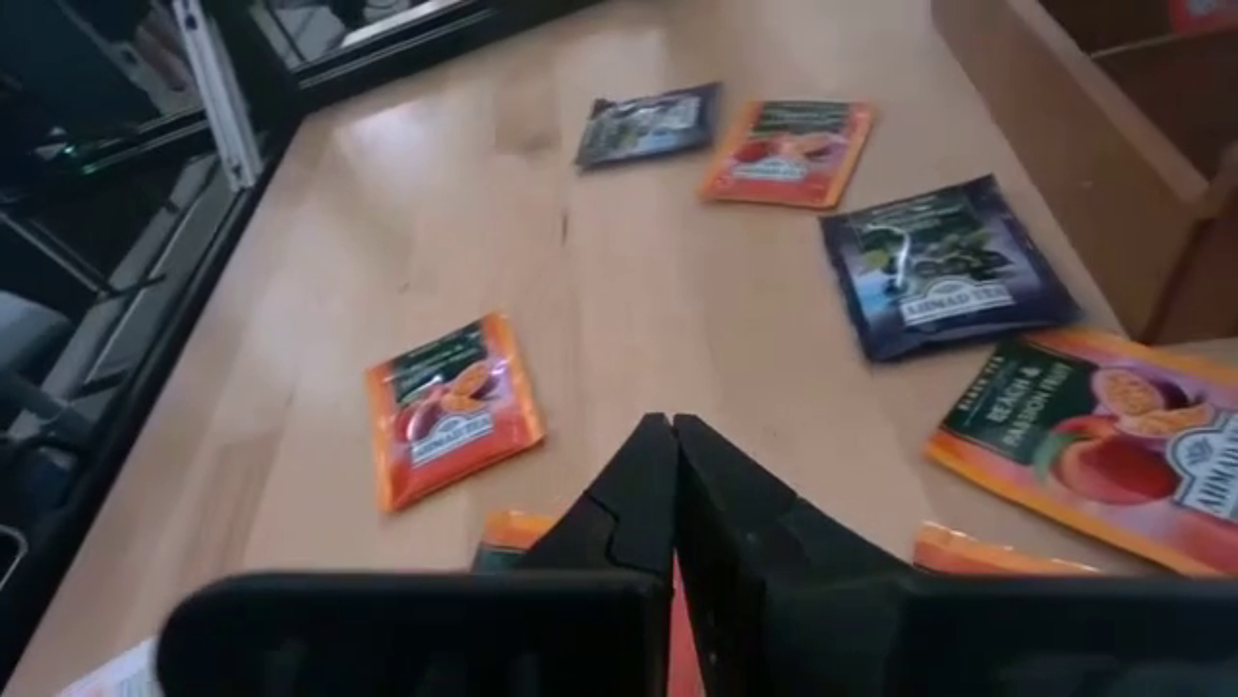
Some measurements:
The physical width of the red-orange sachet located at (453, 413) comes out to 6.5 cm.
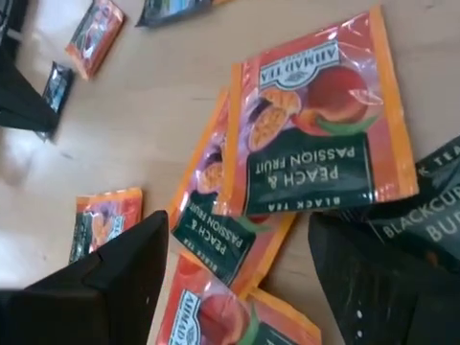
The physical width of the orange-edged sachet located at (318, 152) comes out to 6.3 cm.
